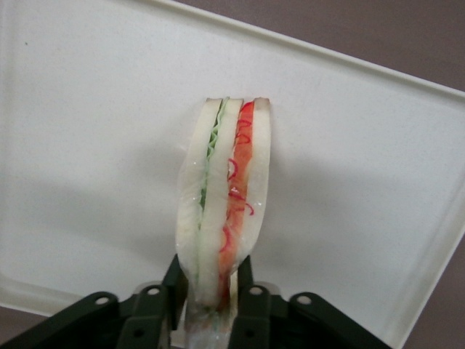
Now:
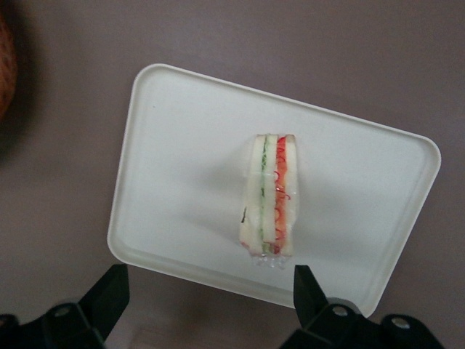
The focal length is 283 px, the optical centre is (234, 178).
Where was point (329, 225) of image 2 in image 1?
[325, 243]
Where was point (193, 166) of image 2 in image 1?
[104, 150]
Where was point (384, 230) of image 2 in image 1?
[410, 249]
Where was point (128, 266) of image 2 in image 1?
[12, 308]
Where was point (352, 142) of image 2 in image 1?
[366, 110]
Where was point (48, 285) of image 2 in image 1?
out of view
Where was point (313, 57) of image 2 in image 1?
out of view
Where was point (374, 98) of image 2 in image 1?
[405, 33]
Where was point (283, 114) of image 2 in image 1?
[252, 60]
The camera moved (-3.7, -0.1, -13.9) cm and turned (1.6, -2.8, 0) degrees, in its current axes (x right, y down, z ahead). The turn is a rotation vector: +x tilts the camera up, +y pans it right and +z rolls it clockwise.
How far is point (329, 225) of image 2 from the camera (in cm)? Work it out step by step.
In image 1: (325, 243)
Lens distortion: small
Without the rotation = (325, 243) rotated by (-1.6, 2.8, 0) degrees = (341, 253)
Shift in y = 253 - 225 = 28 px
Pixels from centre = 253 - 178 = 75 px
Depth = (focal length * move down - pixels from centre * move ahead) / shift = (283 * (-0.1) - 75 * (-13.9)) / 28 = (-28.3 - (-1042.5)) / 28 = 1014.2 / 28 = 36.2 cm
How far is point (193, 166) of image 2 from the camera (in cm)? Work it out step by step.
In image 1: (104, 150)
Lens distortion: small
Without the rotation = (104, 150) rotated by (-1.6, 2.8, 0) degrees = (121, 158)
Shift in x = 121 - 193 = -72 px
Pixels from centre = 121 - 234 = -113 px
Depth = (focal length * move right - pixels from centre * move ahead) / shift = (283 * (-3.7) - (-113) * (-13.9)) / (-72) = (-1047.1 - 1570.7) / (-72) = -2617.8 / (-72) = 36.4 cm
